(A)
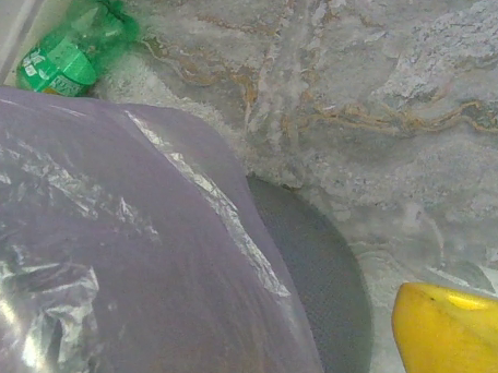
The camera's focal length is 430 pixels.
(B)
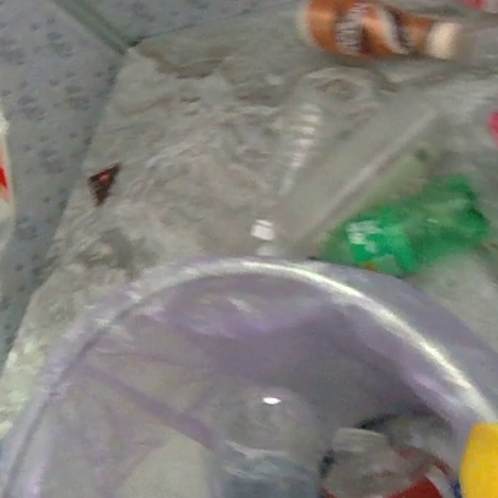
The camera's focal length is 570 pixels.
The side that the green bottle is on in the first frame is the left.
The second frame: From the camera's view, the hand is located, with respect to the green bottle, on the left.
